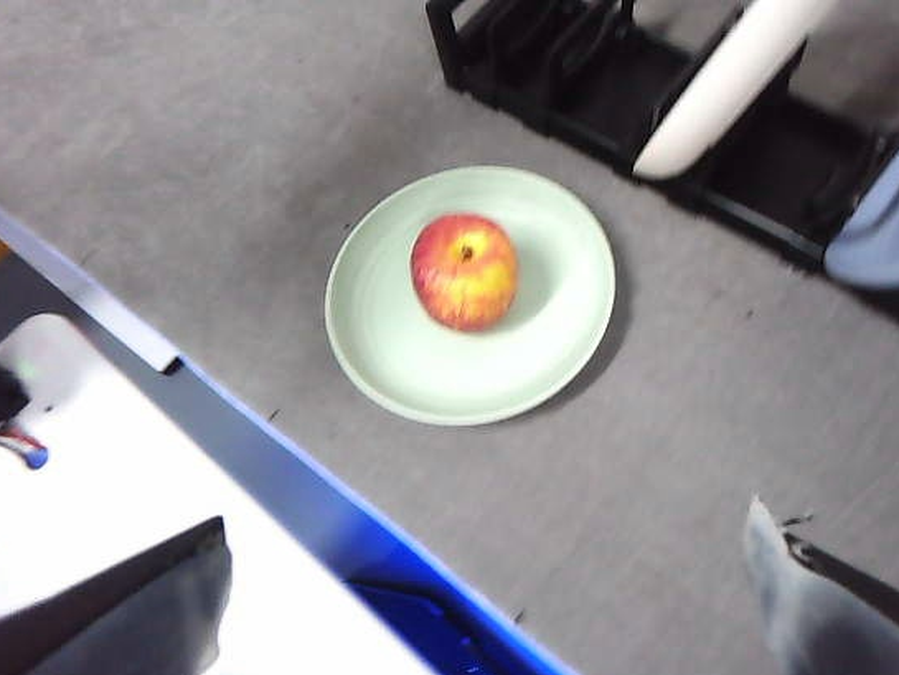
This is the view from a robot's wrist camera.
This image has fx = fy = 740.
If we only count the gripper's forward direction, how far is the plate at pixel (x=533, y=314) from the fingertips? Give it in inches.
15.0

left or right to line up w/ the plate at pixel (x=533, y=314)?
right

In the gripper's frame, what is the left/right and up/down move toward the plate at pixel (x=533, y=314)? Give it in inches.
right by 1.0 / down by 2.4

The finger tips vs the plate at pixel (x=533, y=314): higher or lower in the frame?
lower

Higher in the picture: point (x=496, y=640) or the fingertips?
the fingertips

